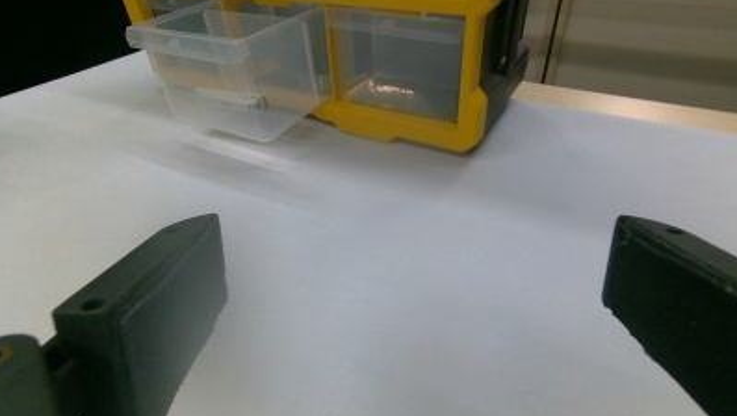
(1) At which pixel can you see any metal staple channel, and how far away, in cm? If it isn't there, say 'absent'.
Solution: absent
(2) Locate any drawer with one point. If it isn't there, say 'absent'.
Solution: x=231, y=64
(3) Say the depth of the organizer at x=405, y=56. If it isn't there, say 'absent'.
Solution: ~31.3 centimeters
